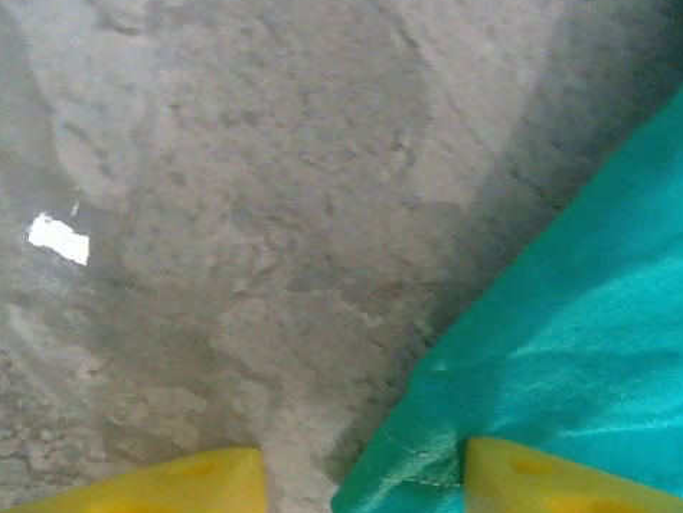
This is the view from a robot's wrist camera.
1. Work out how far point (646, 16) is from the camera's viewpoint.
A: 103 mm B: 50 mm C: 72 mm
C
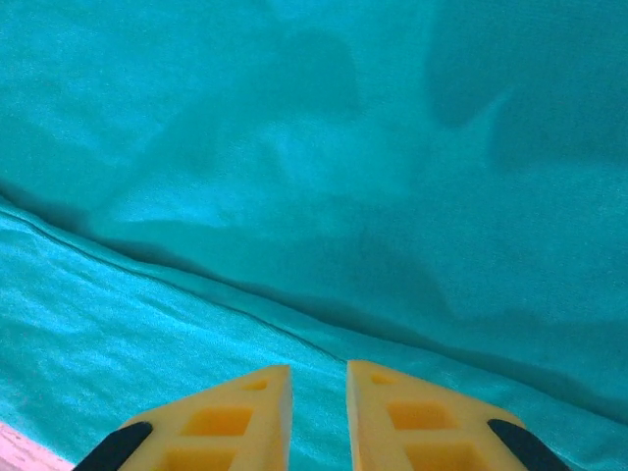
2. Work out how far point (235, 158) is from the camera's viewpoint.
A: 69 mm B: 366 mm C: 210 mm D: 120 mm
D
